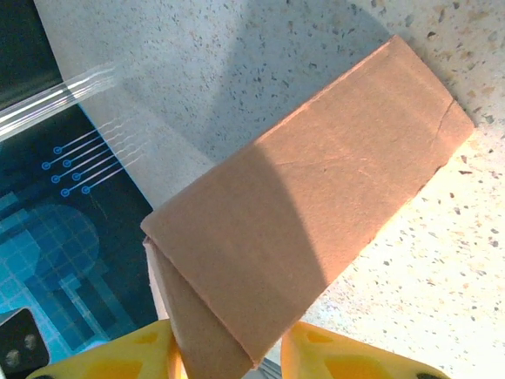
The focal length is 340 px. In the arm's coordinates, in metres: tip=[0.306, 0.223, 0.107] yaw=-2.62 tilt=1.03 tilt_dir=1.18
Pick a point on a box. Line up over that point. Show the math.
Box: pixel (313, 192)
Going straight down, the gripper lands at: (443, 166)
Offset right in the picture ≈ -0.013 m
Offset up in the picture ≈ 0.022 m (measured in the arm's xy plane; from this camera angle, the point appears below the landing spot)
Picture right, in the arm's axes = (cos(yaw), sin(yaw)) = (cos(-2.62), sin(-2.62)) = (-0.867, -0.498)
Picture up, in the arm's axes = (-sin(yaw), cos(yaw)) = (0.498, -0.867)
Move = offset right · picture right + offset up · picture up = -0.013 · (-0.867, -0.498) + 0.022 · (0.498, -0.867) = (0.022, -0.013) m
Goal = tip + move = (0.306, 0.223) + (0.022, -0.013) = (0.328, 0.210) m
Distance to move = √(0.022² + (-0.013)²) = 0.026 m
Lined up already (within 0.02 m)? 0.026 ≥ 0.02, so no
